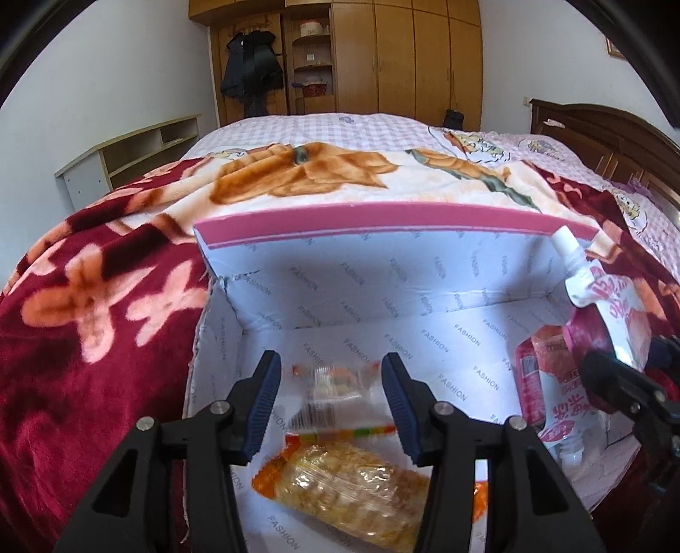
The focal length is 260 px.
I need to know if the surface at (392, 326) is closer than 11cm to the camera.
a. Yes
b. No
b
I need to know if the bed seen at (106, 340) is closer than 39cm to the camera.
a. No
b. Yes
b
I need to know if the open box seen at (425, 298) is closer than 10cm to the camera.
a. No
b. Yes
a
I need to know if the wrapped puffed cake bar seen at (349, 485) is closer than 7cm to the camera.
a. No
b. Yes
a
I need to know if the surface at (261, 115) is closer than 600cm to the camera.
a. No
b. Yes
b
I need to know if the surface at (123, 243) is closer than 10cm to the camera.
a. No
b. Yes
a
